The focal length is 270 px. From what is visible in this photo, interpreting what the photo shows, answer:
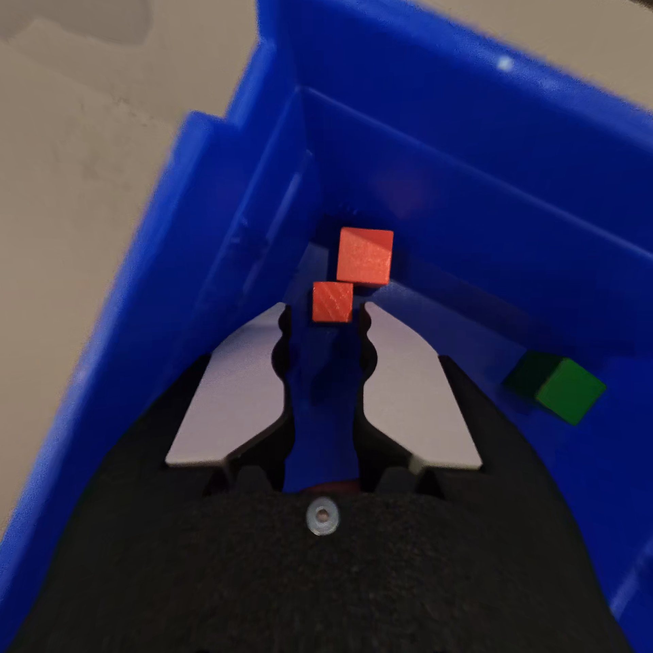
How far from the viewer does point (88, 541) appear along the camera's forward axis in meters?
0.049

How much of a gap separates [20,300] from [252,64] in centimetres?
20.3

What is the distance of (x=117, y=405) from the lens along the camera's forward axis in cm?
7.5

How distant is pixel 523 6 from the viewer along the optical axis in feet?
0.479

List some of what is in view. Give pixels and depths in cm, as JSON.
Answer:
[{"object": "blue box", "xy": [177, 282], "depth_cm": 7.2}]

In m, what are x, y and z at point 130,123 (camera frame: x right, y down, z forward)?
(-0.113, -0.117, 0.158)

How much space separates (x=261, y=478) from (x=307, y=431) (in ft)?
0.366

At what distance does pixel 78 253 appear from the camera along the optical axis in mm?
164

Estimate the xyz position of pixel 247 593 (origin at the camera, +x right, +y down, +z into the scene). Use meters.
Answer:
(-0.012, 0.040, 0.041)

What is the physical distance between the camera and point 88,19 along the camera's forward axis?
0.154 m

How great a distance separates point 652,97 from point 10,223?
0.370m

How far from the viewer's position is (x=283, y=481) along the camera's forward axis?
16.7 centimetres

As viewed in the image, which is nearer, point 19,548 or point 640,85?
point 19,548

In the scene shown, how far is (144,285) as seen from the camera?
0.063 metres

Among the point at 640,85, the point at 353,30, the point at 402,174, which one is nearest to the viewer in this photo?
the point at 353,30

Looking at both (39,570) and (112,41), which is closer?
(39,570)

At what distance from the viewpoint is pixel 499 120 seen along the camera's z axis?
62 millimetres

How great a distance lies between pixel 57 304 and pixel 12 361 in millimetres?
47
